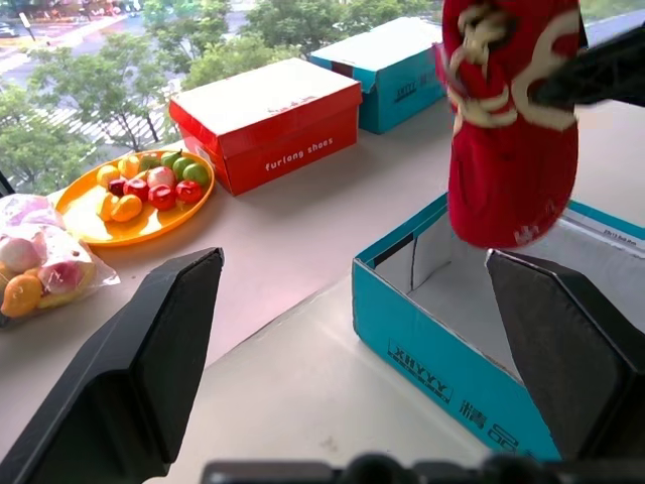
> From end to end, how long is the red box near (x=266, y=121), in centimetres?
Approximately 22.1 cm
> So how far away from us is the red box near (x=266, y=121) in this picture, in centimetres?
Approximately 44.5 cm
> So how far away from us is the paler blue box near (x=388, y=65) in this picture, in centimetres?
Approximately 50.9 cm
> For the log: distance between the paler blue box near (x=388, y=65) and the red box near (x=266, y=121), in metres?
Approximately 0.186 m
